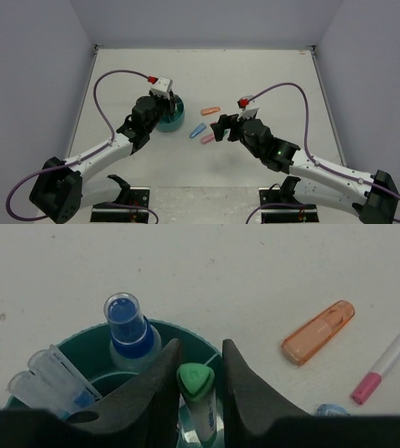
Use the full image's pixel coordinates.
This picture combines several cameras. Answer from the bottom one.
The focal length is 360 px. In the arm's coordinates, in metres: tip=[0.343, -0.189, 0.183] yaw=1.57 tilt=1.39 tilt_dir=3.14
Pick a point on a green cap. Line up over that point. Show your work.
Green cap: pixel (194, 380)
Where the gripper would land: (198, 446)
Offset right in the image ≈ -0.001 m
Offset up in the image ≈ -0.016 m (measured in the arm's xy plane; from this camera angle, the point appears above the landing spot)
Image right, in the arm's axes = (cos(yaw), sin(yaw)) = (cos(1.57), sin(1.57)) = (0.001, 1.000)
Image up, in the arm's axes = (-sin(yaw), cos(yaw)) = (-1.000, 0.001)
Move = offset right · image right + offset up · image up = -0.001 · (0.001, 1.000) + (-0.016) · (-1.000, 0.001) = (0.016, -0.001) m
Goal = tip + move = (0.343, -0.189) + (0.016, -0.001) = (0.359, -0.190) m
Length of the move = √(0.016² + (-0.001)²) = 0.016 m
Lined up to begin with (within 0.02 m)? 0.016 < 0.02, so yes
